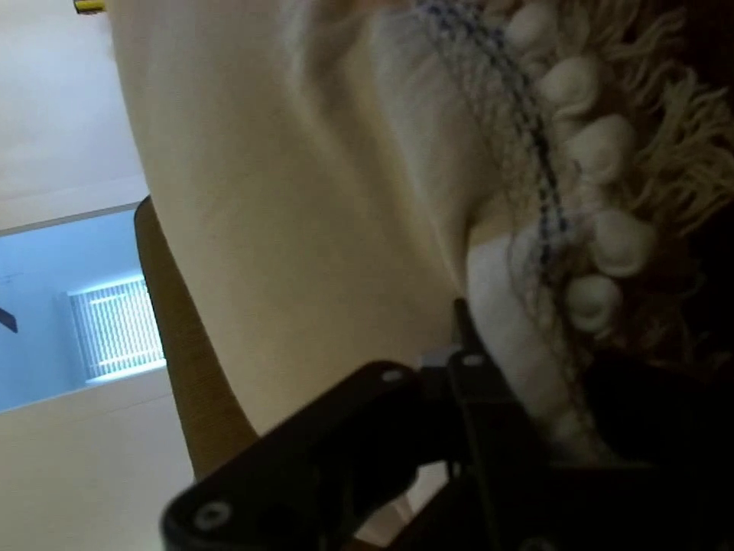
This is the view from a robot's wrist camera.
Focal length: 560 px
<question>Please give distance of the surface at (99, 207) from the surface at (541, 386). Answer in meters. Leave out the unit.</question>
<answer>2.89</answer>
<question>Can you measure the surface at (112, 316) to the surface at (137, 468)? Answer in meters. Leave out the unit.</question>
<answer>1.14</answer>
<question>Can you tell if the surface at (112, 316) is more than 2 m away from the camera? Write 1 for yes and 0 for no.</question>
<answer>1</answer>
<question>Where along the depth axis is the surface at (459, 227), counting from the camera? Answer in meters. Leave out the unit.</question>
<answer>0.14</answer>
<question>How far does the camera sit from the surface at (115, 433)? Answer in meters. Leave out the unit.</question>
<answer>2.44</answer>
